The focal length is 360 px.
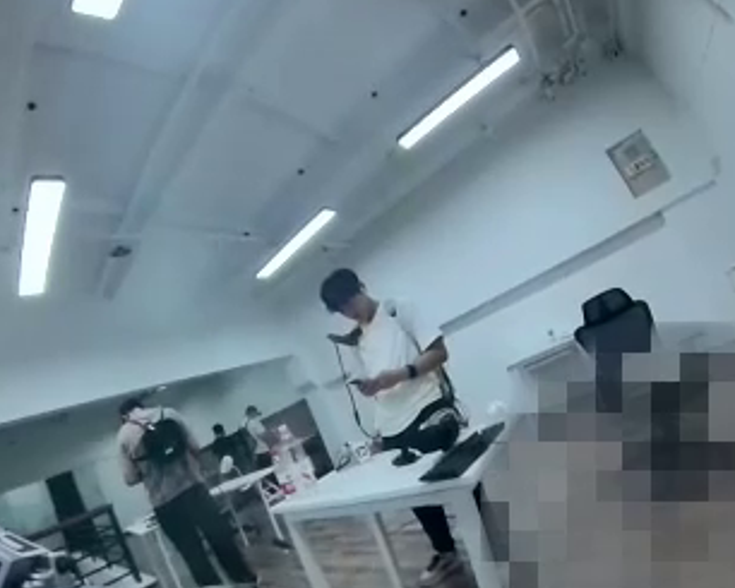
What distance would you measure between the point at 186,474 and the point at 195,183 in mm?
2838

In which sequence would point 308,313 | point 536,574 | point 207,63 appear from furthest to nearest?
point 308,313 > point 207,63 > point 536,574

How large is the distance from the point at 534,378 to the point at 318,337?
3.220 meters

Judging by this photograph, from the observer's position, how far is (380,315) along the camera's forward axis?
1.884m

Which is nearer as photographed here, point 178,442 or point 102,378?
point 178,442

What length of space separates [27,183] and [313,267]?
4.144m

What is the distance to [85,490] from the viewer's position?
5.724 m

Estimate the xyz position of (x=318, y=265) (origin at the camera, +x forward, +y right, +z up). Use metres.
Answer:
(5.869, -0.755, 0.466)

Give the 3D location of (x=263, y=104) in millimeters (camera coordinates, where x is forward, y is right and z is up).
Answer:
(3118, -814, 1705)

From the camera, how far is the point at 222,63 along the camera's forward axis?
248.9 centimetres

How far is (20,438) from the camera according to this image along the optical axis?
5202 mm

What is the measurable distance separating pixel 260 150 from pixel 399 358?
9.168 ft

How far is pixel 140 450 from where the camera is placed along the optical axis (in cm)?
176.0

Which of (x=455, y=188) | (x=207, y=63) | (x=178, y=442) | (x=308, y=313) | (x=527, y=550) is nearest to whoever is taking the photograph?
(x=527, y=550)

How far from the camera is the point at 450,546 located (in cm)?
179.5

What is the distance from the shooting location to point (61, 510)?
5005mm

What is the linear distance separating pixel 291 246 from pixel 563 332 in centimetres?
321.5

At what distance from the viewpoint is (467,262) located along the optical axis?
15.709ft

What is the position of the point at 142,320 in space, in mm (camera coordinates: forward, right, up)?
(4187, -2893, -229)

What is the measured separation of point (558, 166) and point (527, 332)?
189.2cm

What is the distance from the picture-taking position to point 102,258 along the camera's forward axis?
3519 mm

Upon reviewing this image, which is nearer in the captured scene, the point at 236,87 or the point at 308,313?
the point at 236,87
